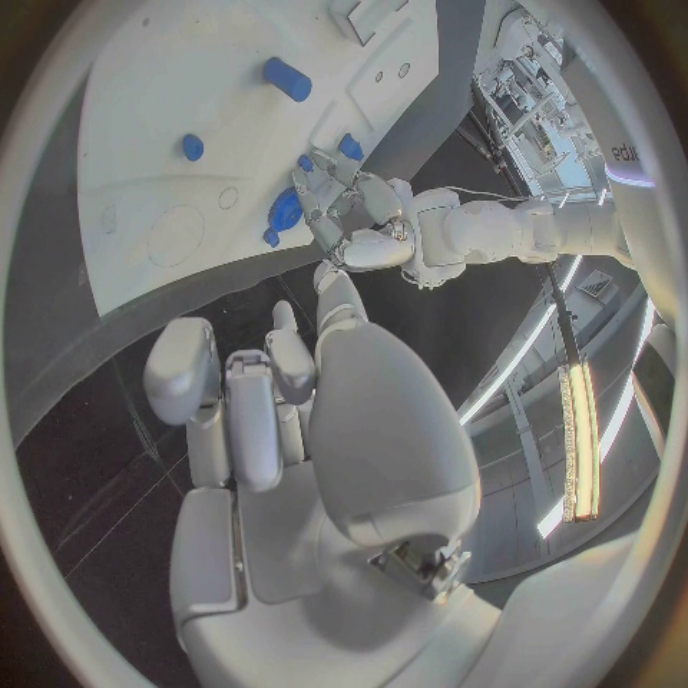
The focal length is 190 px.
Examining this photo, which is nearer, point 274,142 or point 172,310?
point 274,142

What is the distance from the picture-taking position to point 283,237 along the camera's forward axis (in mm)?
317

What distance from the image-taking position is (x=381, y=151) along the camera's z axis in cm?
31.2

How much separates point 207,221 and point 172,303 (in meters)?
0.108

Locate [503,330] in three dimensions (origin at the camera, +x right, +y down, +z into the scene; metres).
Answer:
(0.885, -0.054, 0.800)

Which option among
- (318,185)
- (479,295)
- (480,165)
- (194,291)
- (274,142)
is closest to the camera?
(274,142)

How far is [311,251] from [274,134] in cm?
33.5

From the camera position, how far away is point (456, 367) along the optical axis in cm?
93.1

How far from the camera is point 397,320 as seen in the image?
2.955 ft

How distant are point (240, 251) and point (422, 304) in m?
0.831

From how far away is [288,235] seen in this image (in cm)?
32.8

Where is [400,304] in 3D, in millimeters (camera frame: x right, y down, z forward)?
(300, -146, 879)

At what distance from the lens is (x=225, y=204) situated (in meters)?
0.170

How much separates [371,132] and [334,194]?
0.372ft

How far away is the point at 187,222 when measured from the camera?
14.4 centimetres

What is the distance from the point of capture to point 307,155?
20.1 centimetres

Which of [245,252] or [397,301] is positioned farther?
[397,301]

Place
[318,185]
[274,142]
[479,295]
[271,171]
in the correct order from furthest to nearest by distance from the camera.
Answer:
[479,295] > [318,185] > [271,171] > [274,142]

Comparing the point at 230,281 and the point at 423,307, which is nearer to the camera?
the point at 230,281

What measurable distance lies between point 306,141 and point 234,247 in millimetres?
146

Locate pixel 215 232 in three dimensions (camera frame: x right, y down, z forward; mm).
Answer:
(-142, -103, 187)

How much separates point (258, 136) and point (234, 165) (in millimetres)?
32

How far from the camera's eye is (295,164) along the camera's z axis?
0.200 metres
